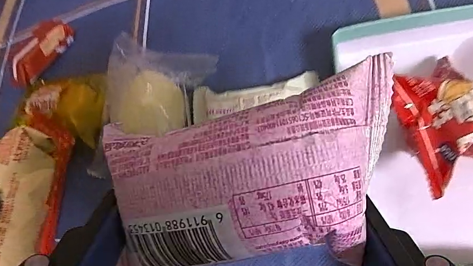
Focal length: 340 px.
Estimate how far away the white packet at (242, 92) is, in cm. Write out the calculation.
Actual size ≈ 8.6 cm
Edges: (192, 107), (314, 71)
Apparent size = sqrt((314 - 192)^2 + (107 - 71)^2) = 127 px
Depth = focal length * actual size / apparent size = 340 * 8.6 / 127 = 23.0 cm
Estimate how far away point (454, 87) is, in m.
0.153
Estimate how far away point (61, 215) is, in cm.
24.7
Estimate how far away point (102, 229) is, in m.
0.090
